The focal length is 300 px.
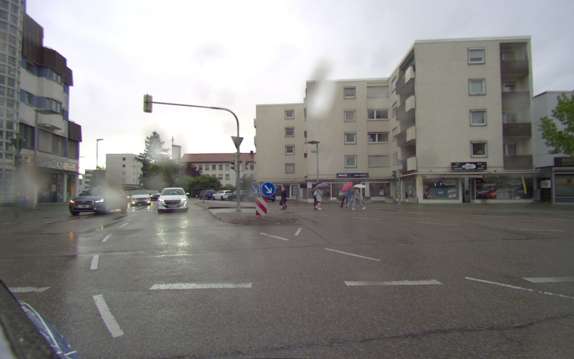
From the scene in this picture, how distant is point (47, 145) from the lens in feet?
98.2

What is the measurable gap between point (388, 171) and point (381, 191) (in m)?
2.46

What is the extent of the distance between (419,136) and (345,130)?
10.7 m

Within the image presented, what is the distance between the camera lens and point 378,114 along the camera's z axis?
40.7 m

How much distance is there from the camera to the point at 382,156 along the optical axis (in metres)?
36.0

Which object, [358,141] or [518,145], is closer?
[518,145]

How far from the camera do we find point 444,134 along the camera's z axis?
26.7 metres

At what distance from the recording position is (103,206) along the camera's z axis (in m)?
16.4

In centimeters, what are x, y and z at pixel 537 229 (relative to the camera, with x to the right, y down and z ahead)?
(803, 157, 940)

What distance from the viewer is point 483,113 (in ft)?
89.3

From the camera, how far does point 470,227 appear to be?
32.2 feet

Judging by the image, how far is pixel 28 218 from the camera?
519 inches

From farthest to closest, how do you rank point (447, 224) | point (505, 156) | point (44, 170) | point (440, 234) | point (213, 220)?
point (44, 170), point (505, 156), point (213, 220), point (447, 224), point (440, 234)

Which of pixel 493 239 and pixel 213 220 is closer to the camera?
pixel 493 239

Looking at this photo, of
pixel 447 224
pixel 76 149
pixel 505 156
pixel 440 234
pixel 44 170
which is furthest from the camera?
pixel 76 149

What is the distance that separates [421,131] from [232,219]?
21648mm

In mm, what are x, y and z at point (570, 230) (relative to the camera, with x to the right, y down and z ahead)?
(8845, 1556, 9161)

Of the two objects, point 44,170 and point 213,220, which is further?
point 44,170

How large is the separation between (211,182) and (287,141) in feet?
81.6

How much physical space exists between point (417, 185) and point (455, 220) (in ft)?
52.5

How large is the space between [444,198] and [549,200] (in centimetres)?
795

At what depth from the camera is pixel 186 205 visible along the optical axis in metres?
18.3

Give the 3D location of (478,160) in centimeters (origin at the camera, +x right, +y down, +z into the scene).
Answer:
(1741, -159, 2654)
